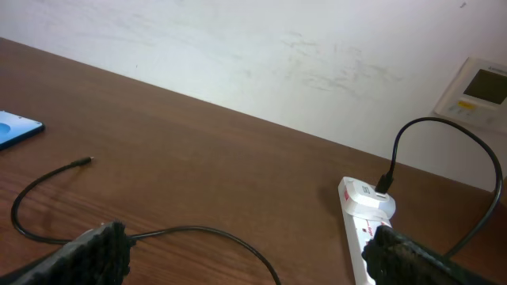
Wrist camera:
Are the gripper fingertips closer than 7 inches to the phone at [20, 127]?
Nope.
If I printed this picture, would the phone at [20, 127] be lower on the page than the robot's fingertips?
Nope.
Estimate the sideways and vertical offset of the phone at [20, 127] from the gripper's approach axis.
12.9 inches to the left; 2.4 inches down.
